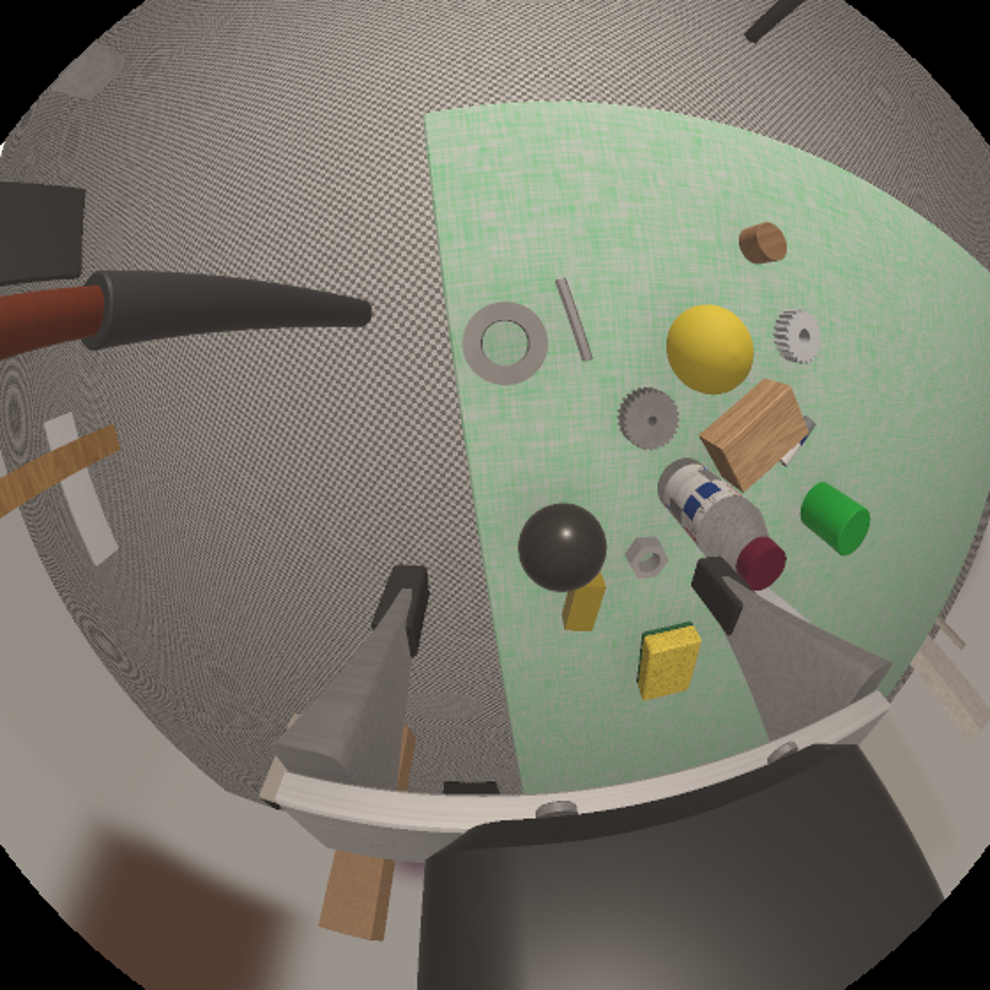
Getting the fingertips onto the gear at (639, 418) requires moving 8.4 centimetres to the right, 2.2 centimetres up and 16.2 centimetres forward.
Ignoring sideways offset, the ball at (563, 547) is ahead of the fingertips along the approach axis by 12.2 centimetres.
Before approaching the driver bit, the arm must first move 3.5 centimetres to the right and 8.9 centimetres up.
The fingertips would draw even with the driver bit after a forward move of 17.0 centimetres.
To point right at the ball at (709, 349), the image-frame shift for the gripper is up.
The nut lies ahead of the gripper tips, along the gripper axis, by 17.5 centimetres.
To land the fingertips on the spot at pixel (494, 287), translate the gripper 1.9 centimetres to the left, 11.1 centimetres up and 17.8 centimetres forward.
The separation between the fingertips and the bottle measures 14.8 centimetres.
